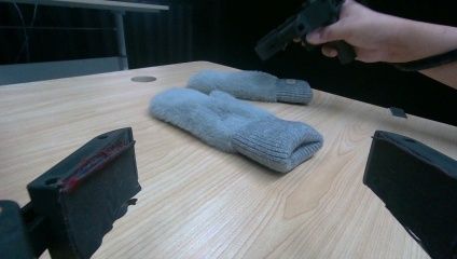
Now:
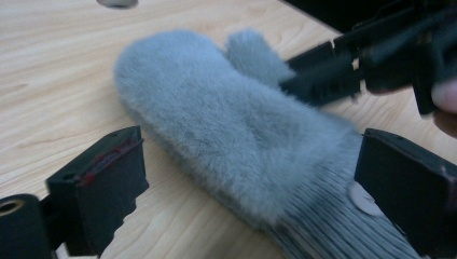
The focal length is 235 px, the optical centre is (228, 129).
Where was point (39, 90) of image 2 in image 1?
[102, 112]
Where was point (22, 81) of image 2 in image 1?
[93, 110]
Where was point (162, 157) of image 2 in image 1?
[174, 132]
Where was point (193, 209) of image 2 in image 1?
[193, 150]
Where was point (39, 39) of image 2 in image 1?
[100, 95]
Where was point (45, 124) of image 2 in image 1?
[107, 123]
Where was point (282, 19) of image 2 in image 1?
hidden
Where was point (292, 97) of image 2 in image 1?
moved
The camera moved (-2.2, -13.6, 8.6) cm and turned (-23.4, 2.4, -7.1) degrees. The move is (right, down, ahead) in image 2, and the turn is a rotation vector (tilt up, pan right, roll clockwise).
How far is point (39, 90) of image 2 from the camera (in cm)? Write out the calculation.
Same point in image 1: (102, 112)
Lens distortion: small
Without the rotation = (102, 112) rotated by (23.4, -2.4, 7.1) degrees = (80, -15)
Disparity in y = -15 − 90 = -105 px
Pixels from centre = -15 − 129 = -144 px
Depth = (focal length × move down − pixels from centre × move ahead) / disparity = (235 × (-13.6) − (-144) × 8.6) / (-105) = (-3196 − (-1238.4)) / (-105) = -1957.6 / (-105) = 18.6 cm
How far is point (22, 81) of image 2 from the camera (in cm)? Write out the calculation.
Same point in image 1: (93, 110)
Lens distortion: small
Without the rotation = (93, 110) rotated by (23.4, -2.4, 7.1) degrees = (69, -20)
Disparity in y = -20 − 81 = -101 px
Pixels from centre = -20 − 129 = -149 px
Depth = (focal length × move down − pixels from centre × move ahead) / disparity = (235 × (-13.6) − (-149) × 8.6) / (-101) = (-3196 − (-1281.4)) / (-101) = -1914.6 / (-101) = 19.0 cm
